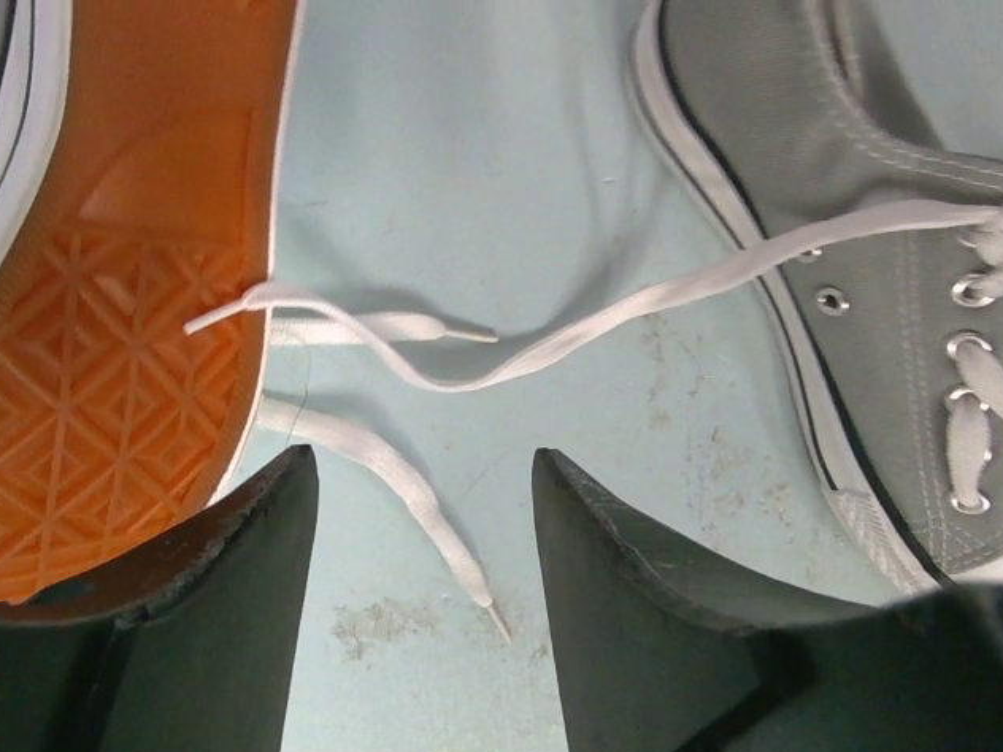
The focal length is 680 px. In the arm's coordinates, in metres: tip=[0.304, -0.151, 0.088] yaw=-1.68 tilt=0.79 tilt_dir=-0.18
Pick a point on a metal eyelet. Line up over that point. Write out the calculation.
Metal eyelet: at (832, 302)
Spot straight below the gripper: (403, 411)
Gap right in the picture ≈ 0.119 m
Gap up in the picture ≈ 0.036 m
Picture right, in the arm's axes = (cos(yaw), sin(yaw)) = (cos(-1.68), sin(-1.68)) = (-0.109, -0.994)
Picture up, in the arm's axes = (-sin(yaw), cos(yaw)) = (0.994, -0.109)
Move = gap right × picture right + gap up × picture up = 0.119 × (-0.109, -0.994) + 0.036 × (0.994, -0.109) = (0.023, -0.122) m
Goal = tip + move = (0.304, -0.151) + (0.023, -0.122) = (0.327, -0.273) m
Distance to move = √(0.023² + (-0.122)²) = 0.124 m
Lined up before moving (within 0.02 m)? 0.124 ≥ 0.02, so no
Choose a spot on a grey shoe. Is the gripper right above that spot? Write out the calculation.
Grey shoe: at (940, 379)
Spot straight below the gripper: (403, 411)
Gap right in the picture ≈ 0.144 m
Gap up in the picture ≈ 0.015 m
Picture right, in the arm's axes = (cos(yaw), sin(yaw)) = (cos(-1.68), sin(-1.68)) = (-0.109, -0.994)
Picture up, in the arm's axes = (-sin(yaw), cos(yaw)) = (0.994, -0.109)
Move = gap right × picture right + gap up × picture up = 0.144 × (-0.109, -0.994) + 0.015 × (0.994, -0.109) = (-0.001, -0.145) m
Goal = tip + move = (0.304, -0.151) + (-0.001, -0.145) = (0.303, -0.296) m
Distance to move = √((-0.001)² + (-0.145)²) = 0.145 m
Lined up (within 0.02 m)? 0.145 ≥ 0.02, so no
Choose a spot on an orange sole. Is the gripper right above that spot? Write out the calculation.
Orange sole: at (89, 408)
Spot straight below the gripper: (403, 411)
Gap right in the picture ≈ -0.081 m
Gap up in the picture ≈ 0.009 m
Picture right, in the arm's axes = (cos(yaw), sin(yaw)) = (cos(-1.68), sin(-1.68)) = (-0.109, -0.994)
Picture up, in the arm's axes = (-sin(yaw), cos(yaw)) = (0.994, -0.109)
Move = gap right × picture right + gap up × picture up = -0.081 × (-0.109, -0.994) + 0.009 × (0.994, -0.109) = (0.018, 0.080) m
Goal = tip + move = (0.304, -0.151) + (0.018, 0.080) = (0.322, -0.071) m
Distance to move = √(0.018² + 0.080²) = 0.082 m
Lined up (within 0.02 m)? 0.082 ≥ 0.02, so no
